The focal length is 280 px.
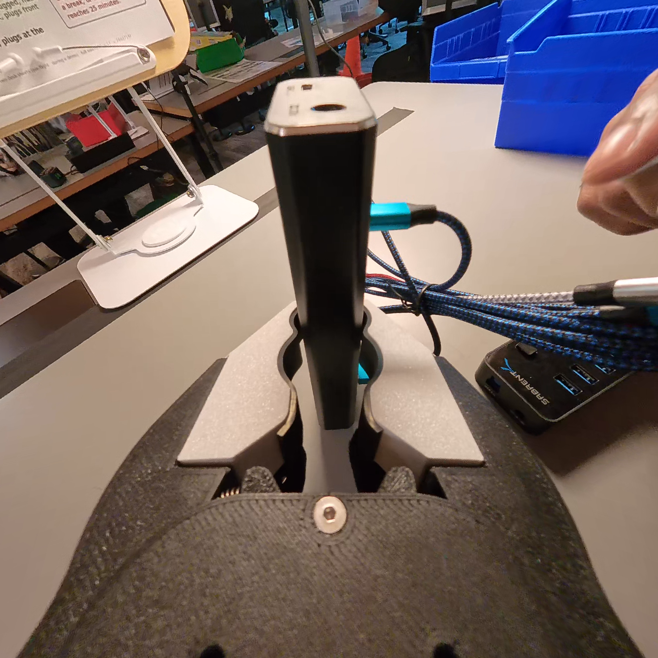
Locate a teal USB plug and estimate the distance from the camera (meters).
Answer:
(390,216), 0.086 meters

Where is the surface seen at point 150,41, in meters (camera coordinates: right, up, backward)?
(-0.195, 0.315, -0.302)

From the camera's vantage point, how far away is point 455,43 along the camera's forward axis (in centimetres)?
58.7

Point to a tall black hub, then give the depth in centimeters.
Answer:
[320, 220], 7.0 centimeters

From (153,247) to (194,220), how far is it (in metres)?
0.066

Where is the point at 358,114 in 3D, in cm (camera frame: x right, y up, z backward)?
(0.6, 4.5, -5.8)

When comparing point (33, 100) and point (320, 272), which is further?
point (33, 100)

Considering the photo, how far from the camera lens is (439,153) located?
1.243ft

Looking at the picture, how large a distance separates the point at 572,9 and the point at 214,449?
648 mm

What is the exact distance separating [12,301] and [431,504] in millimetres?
535

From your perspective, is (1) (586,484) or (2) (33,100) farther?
(2) (33,100)

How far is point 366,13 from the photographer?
5.931 feet

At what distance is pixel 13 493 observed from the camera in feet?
0.671

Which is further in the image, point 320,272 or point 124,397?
point 124,397

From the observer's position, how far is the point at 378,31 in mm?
4376

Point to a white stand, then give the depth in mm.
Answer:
(167, 242), 358 mm

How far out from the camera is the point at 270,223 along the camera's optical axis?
0.355 meters

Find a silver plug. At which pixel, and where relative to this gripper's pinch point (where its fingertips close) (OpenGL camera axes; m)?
[633, 288], offset (0.086, -0.004, 0.075)

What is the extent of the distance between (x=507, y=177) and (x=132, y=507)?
418 millimetres

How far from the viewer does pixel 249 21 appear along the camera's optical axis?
2.744 meters

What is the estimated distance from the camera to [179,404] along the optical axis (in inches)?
3.04
